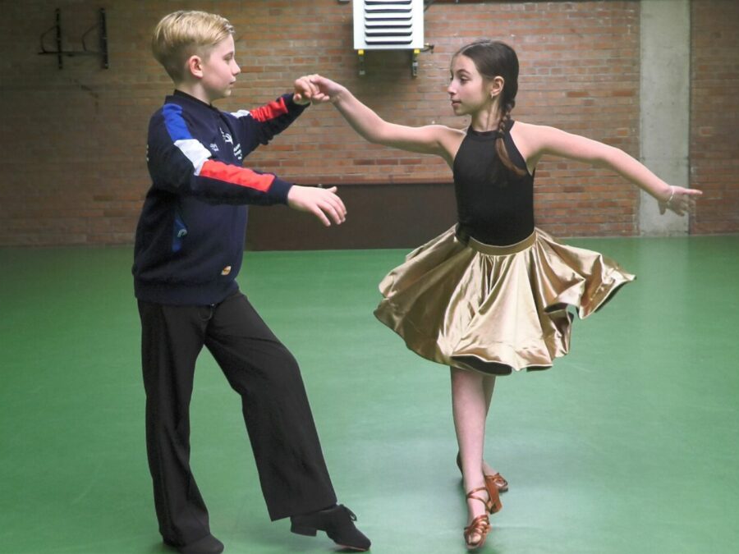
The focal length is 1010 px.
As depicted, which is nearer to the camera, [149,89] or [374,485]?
[374,485]

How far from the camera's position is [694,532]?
9.32 ft

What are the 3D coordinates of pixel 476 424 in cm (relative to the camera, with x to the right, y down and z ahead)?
(32, 44, 299)

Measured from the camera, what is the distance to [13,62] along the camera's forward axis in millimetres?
9892

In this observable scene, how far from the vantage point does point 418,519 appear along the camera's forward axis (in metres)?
3.02

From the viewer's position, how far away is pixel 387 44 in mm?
9217

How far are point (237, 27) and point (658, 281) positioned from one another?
4.87m

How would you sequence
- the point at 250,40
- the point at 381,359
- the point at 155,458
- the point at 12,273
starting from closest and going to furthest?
the point at 155,458 → the point at 381,359 → the point at 12,273 → the point at 250,40

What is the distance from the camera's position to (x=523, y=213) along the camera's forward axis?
3.01m

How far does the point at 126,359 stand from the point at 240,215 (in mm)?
2662

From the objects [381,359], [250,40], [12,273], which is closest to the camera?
[381,359]

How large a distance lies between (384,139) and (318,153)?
6909mm

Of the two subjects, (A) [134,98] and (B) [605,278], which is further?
(A) [134,98]

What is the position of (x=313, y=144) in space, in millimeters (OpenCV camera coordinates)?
(-552, -1299, 9933)

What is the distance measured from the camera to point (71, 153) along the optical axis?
10.00 meters

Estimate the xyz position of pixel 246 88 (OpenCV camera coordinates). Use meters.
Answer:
(-1.19, -1.84, 9.84)

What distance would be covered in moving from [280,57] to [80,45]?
1.94 meters

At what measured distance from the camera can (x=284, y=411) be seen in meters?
2.78

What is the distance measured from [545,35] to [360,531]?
7.72 meters

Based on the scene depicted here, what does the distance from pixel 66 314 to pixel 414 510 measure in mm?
3992

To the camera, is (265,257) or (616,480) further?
(265,257)

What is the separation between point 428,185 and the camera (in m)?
9.75

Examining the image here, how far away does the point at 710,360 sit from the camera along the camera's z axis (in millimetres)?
4904
